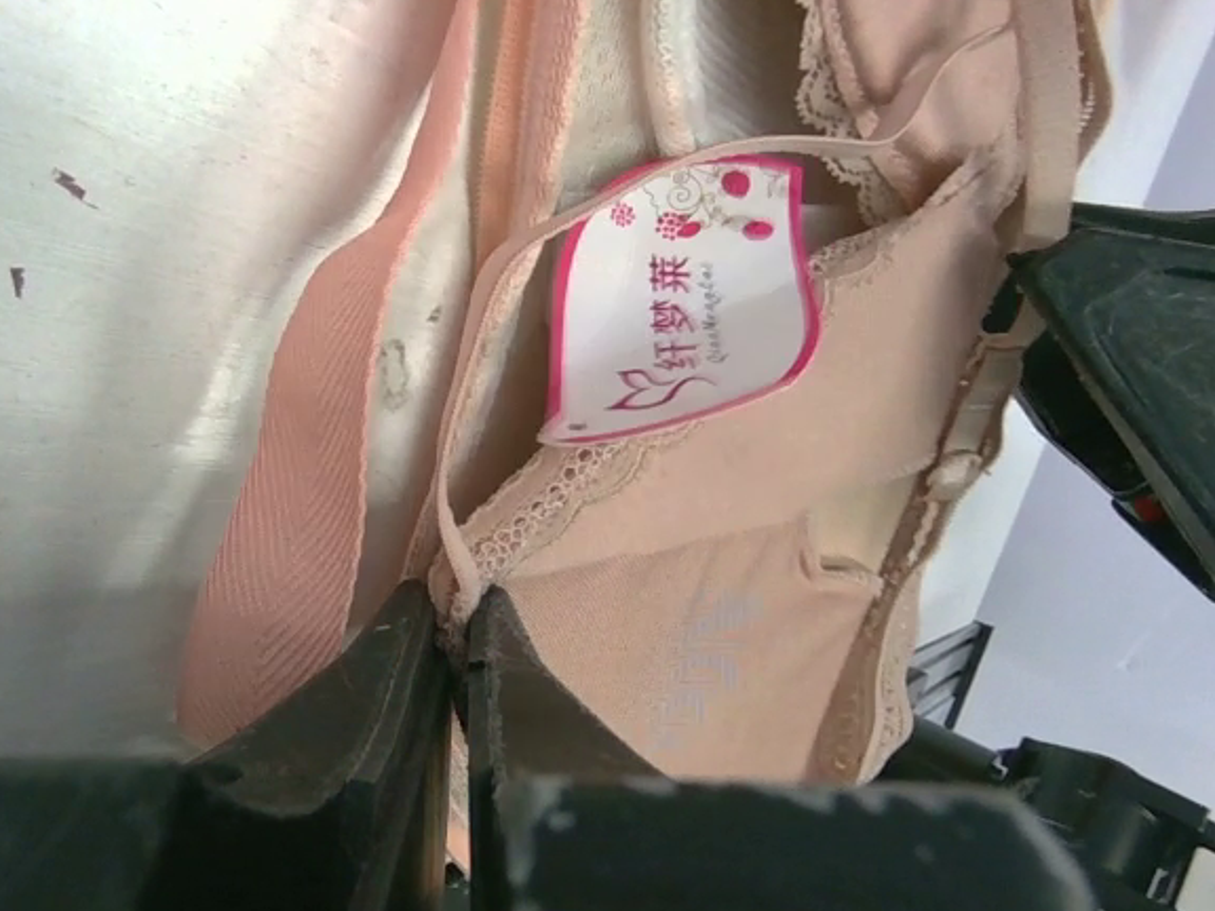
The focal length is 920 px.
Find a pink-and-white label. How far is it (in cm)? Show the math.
Position in the image: (680, 300)
Edges: (662, 176), (684, 420)
Span in the image = √((684 - 662)² + (420 - 176)²) = 245 px
Actual span ≈ 4.2 cm
Distance from the camera = focal length × actual span / span in the image = 920 × 4.2 / 245 = 15.8 cm
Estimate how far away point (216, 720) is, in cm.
12.7
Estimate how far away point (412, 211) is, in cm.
12.6
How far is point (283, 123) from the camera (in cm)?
11.2
